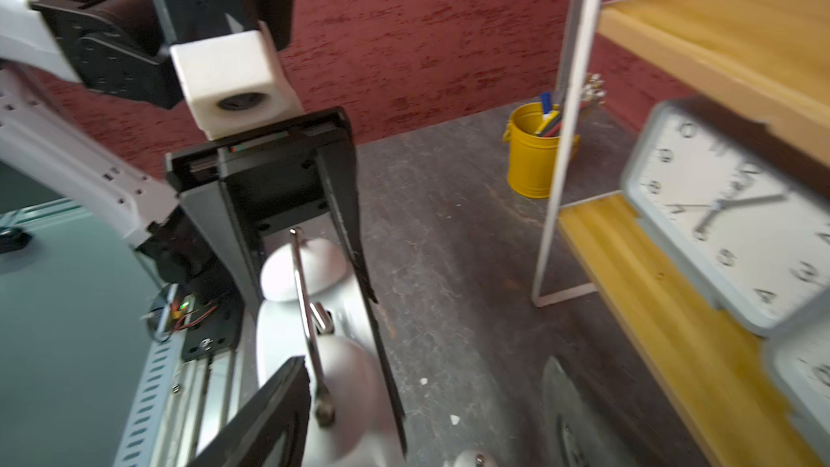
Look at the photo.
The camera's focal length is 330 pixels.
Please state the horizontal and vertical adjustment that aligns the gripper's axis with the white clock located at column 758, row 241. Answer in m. To line the gripper up with the white clock located at column 758, row 241 in its own frame, it should move 0.216 m to the right and 0.036 m down.
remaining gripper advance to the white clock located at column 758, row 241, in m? For the fingertips to be even with the white clock located at column 758, row 241, the arm must advance 0.115 m.
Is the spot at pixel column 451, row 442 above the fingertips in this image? No.
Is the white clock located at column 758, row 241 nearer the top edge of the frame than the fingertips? Yes.
